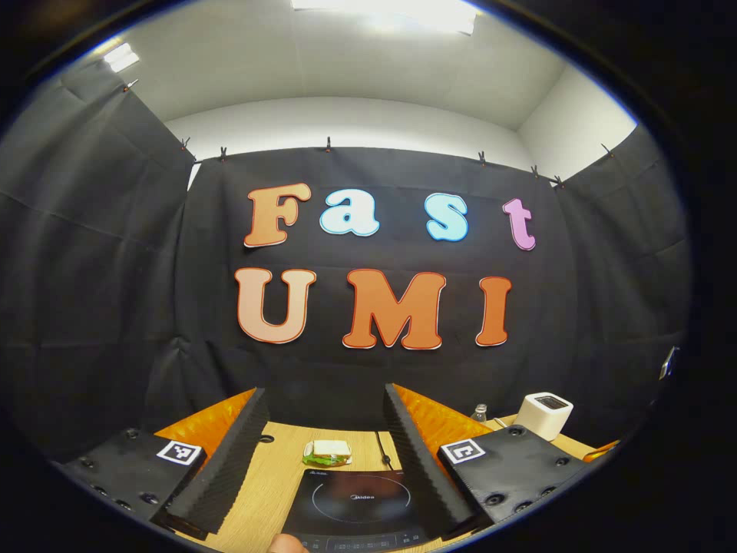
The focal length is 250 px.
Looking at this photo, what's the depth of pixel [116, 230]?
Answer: 51.8 centimeters
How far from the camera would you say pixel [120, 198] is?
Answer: 52.3 centimeters
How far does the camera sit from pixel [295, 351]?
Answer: 88.5 centimeters
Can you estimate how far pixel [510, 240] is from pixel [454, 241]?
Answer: 32.3 centimeters
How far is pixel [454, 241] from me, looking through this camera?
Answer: 102.6 centimeters
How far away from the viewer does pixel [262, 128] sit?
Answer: 160.8 centimeters
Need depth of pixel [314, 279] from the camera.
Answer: 94.0 centimeters
